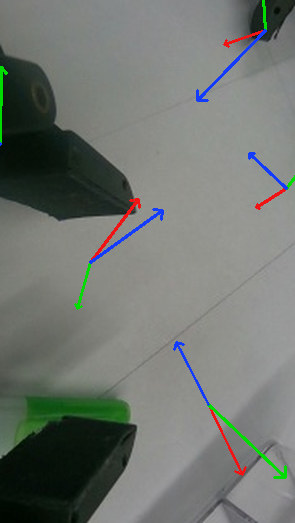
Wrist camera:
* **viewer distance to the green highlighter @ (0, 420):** 11 centimeters
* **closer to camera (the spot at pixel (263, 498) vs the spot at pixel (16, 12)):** The spot at pixel (16, 12)
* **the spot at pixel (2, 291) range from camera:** 12 centimeters
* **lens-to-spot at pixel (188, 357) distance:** 16 centimeters
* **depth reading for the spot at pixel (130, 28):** 16 centimeters
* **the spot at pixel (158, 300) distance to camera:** 15 centimeters
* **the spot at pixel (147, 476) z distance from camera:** 14 centimeters
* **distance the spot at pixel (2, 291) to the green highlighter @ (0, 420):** 4 centimeters
